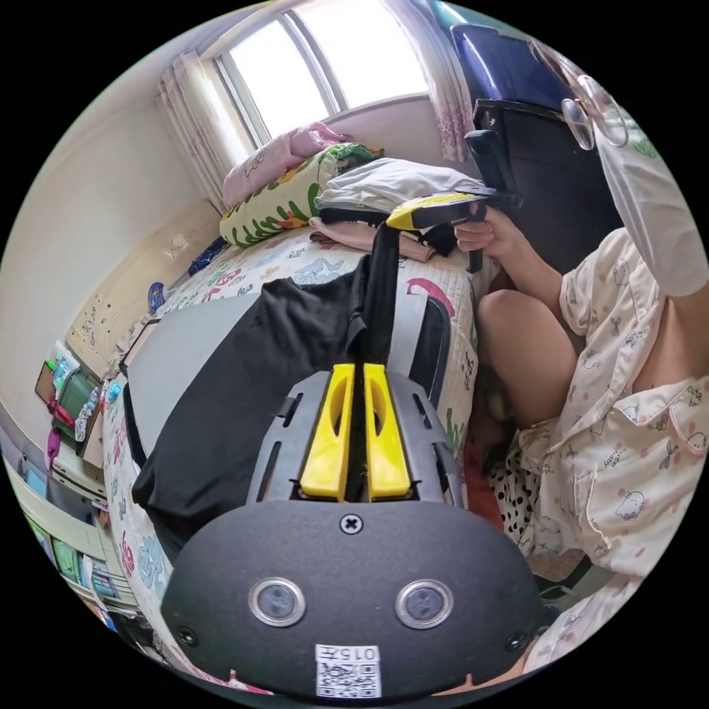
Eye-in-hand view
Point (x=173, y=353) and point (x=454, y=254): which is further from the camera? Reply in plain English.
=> Of point (x=173, y=353) and point (x=454, y=254), the more distant from the viewpoint is point (x=173, y=353).
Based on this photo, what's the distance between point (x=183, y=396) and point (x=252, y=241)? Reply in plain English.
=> Point (x=183, y=396) and point (x=252, y=241) are 139.9 centimeters apart.
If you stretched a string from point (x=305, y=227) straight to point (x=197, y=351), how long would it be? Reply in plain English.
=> The Euclidean distance from point (x=305, y=227) to point (x=197, y=351) measures 92.8 centimeters.
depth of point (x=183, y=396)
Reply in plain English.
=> The photo places point (x=183, y=396) at a depth of 38.9 centimeters.
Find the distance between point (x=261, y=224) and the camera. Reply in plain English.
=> From where the picture was taken, point (x=261, y=224) is about 111.7 centimeters away.
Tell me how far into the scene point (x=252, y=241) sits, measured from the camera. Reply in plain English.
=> The camera is separated from point (x=252, y=241) by 130.9 centimeters.
